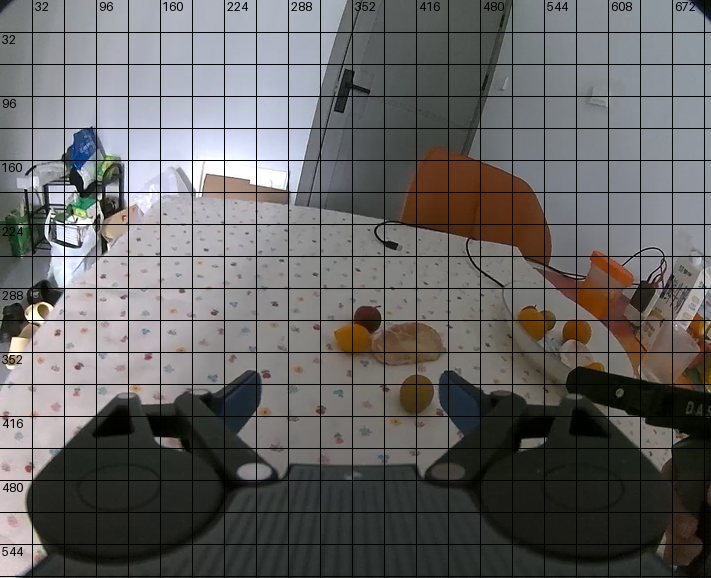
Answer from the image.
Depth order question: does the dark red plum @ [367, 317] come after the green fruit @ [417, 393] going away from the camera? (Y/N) Y.
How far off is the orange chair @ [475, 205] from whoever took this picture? About 0.826 meters.
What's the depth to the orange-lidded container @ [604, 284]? About 0.478 meters.
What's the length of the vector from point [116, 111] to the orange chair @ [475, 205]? About 1.789 meters.
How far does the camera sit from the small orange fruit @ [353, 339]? About 0.265 meters.
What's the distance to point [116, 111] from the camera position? About 1.204 meters.
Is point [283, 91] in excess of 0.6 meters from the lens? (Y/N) Y.
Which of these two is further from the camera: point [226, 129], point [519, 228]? Point [226, 129].
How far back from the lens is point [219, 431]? About 0.073 meters.
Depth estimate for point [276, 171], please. About 1.601 meters.
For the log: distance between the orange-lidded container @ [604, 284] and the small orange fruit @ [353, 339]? About 0.511 meters.
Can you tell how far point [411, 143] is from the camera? About 1.646 meters.
